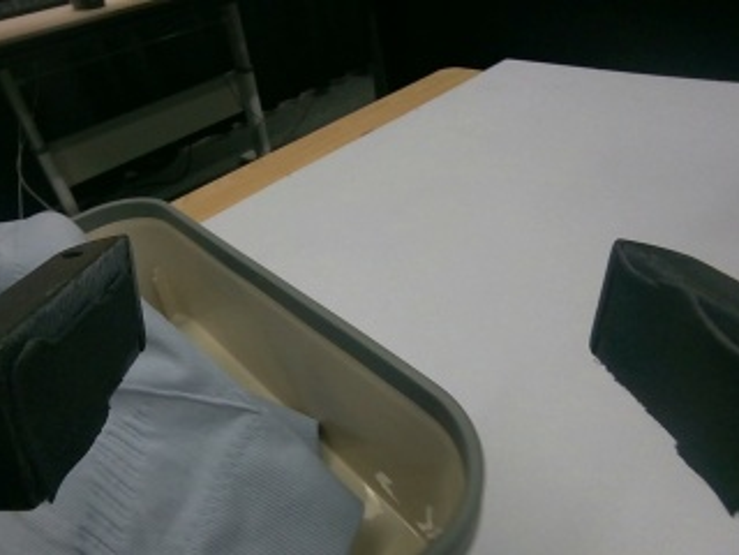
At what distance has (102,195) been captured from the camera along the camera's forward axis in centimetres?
194.2

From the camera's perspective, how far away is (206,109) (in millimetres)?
1774

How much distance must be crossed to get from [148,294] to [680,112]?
1.740 ft

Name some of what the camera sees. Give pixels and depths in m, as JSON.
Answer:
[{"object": "basket", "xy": [444, 452], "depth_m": 0.167}]

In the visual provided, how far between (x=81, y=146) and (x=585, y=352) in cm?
165.0

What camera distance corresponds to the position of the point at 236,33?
168.2 cm

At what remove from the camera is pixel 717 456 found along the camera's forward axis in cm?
7.2

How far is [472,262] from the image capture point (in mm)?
360

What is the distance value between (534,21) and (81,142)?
52.19 inches

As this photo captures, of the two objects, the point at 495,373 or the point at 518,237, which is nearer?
the point at 495,373

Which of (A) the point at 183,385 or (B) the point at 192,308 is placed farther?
(B) the point at 192,308

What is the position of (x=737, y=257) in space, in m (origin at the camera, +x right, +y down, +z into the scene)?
(0.237, -0.013, 0.340)

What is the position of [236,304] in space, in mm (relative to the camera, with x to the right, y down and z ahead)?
(-68, 14, 253)

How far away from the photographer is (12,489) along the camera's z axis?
0.199 feet

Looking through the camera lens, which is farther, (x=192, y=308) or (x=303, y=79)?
(x=303, y=79)

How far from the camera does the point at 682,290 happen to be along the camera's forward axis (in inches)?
3.01

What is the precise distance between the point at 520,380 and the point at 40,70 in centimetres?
169.2

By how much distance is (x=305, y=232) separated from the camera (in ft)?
1.346
